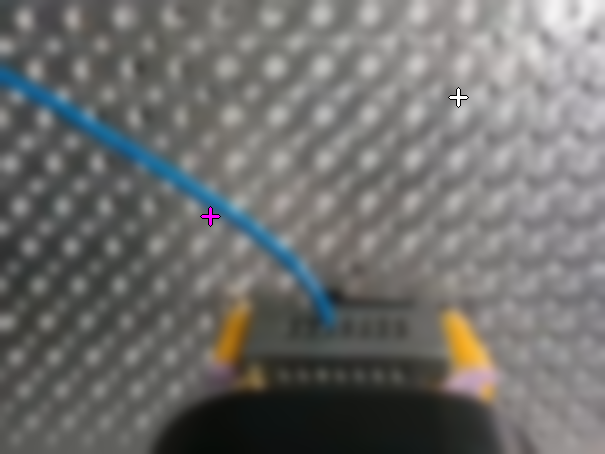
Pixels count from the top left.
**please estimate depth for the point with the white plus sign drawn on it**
~23.9 cm

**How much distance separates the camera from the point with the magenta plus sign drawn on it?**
~26.6 cm

